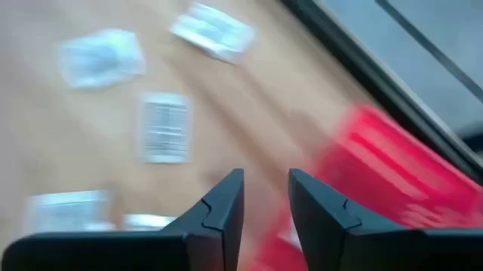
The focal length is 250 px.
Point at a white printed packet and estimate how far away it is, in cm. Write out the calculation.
Pixel: (205, 26)
Edges: (182, 15), (245, 49)
Size in pixels = √((245 − 182)² + (49 − 15)²) = 72 px
Real size ≈ 7.3 cm
Distance from the camera = focal length × real size ÷ size in pixels = 250 × 7.3 ÷ 72 = 25.3 cm
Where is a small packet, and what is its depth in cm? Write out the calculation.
Pixel: (167, 117)
Edges: (164, 162), (167, 93)
Size in pixels = √((167 − 164)² + (162 − 93)²) = 69 px
Real size ≈ 6.2 cm
Distance from the camera = focal length × real size ÷ size in pixels = 250 × 6.2 ÷ 69 = 22.5 cm
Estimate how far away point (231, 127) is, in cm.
22.0
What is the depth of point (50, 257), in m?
0.036
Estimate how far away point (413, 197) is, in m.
0.203
